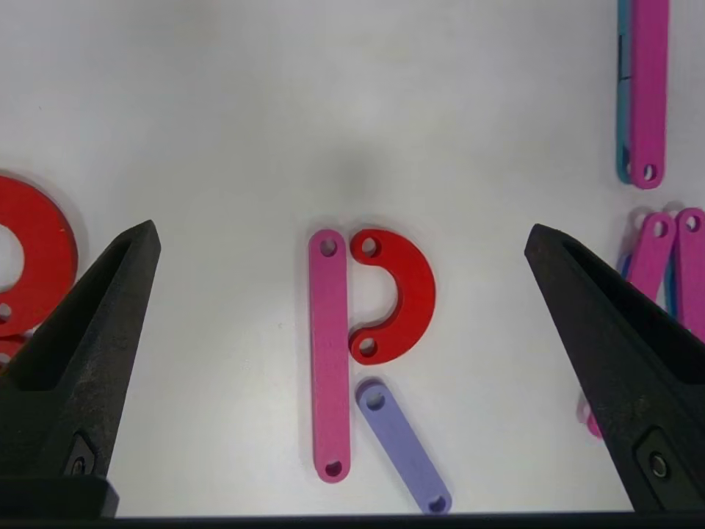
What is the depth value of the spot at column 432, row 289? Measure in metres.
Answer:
Approx. 0.251 metres.
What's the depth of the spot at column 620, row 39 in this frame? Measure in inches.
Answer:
Approx. 10.7 inches.
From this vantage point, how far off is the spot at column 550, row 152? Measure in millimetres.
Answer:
Approx. 268 millimetres.
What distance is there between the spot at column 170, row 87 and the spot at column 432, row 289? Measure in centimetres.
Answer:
Approx. 16.3 centimetres.
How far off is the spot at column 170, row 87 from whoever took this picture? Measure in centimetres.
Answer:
Approx. 21.3 centimetres.
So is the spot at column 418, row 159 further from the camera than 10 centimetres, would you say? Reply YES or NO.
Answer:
YES.
